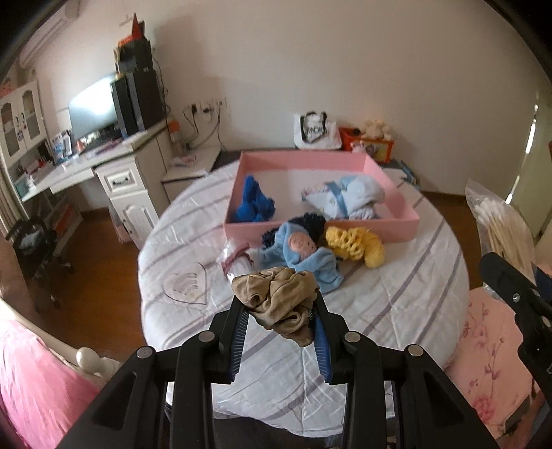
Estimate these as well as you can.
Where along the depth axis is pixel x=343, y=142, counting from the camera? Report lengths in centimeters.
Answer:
The depth is 123.3 centimeters.
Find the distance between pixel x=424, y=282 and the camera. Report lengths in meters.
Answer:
I'd say 0.250 meters.
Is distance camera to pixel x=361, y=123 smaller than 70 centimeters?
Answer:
nope
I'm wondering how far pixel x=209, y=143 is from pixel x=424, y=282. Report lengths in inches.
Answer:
That's roughly 58.2 inches.
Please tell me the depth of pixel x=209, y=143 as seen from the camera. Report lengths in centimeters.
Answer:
Around 133.1 centimeters.
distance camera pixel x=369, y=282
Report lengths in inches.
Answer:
About 10.2 inches from the camera.
